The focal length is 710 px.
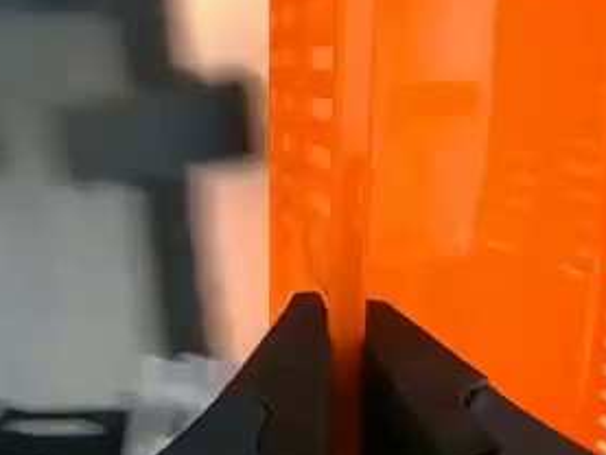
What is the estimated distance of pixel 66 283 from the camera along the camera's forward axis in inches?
8.27

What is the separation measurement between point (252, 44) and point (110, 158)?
0.049 metres

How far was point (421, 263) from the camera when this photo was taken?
0.177 metres

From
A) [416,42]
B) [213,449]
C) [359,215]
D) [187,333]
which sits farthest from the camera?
[187,333]

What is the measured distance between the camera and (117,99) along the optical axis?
188 millimetres

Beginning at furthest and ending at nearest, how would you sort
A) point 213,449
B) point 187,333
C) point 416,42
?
point 187,333 → point 416,42 → point 213,449

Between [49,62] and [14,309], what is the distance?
0.077m

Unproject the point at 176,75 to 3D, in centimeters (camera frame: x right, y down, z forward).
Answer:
(-3.4, -4.1, 18.8)

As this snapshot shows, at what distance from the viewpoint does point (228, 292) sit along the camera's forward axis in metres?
0.201

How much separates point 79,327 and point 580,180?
14.8cm

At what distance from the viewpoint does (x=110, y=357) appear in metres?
0.213

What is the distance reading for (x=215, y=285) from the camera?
0.201 m

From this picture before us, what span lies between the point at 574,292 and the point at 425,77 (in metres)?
0.069

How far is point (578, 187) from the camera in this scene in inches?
7.22

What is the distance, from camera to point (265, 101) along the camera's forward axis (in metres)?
0.185

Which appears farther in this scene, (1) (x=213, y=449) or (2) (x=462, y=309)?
(2) (x=462, y=309)

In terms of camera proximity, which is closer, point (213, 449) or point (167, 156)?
point (213, 449)

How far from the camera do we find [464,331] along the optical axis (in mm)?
183

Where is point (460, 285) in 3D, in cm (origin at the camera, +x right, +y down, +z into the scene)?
(3.9, 1.4, 18.0)

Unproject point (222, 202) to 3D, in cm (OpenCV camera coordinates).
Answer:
(-2.3, -0.7, 19.5)

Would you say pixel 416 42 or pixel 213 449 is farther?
pixel 416 42

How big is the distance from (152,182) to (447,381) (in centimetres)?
13.6

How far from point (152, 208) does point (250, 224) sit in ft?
0.094
